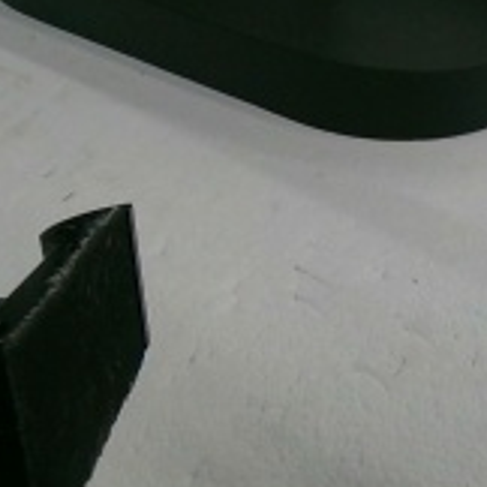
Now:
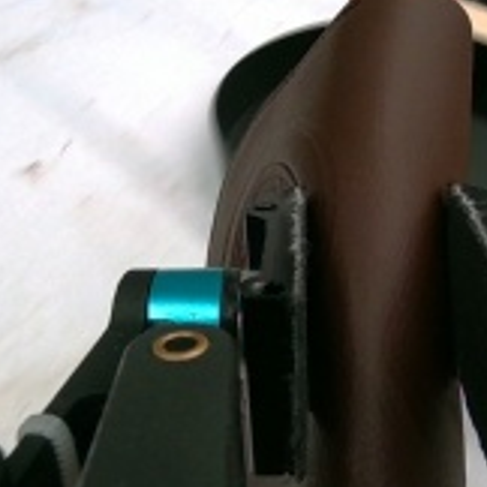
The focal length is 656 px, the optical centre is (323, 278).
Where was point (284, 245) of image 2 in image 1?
on the gripper
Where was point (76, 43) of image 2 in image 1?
out of view
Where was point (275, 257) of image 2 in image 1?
on the gripper
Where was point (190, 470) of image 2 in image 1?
on the gripper
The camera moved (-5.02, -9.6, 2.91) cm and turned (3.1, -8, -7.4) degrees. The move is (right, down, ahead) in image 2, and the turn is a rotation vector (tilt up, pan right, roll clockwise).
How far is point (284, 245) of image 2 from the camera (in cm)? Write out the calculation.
Match in image 1: it moves with the camera, so can't triangulate
Depth by eye ≈ 9.7 cm
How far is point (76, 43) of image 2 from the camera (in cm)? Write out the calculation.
Match in image 1: out of view, so can't triangulate
Depth by eye ≈ 40.3 cm
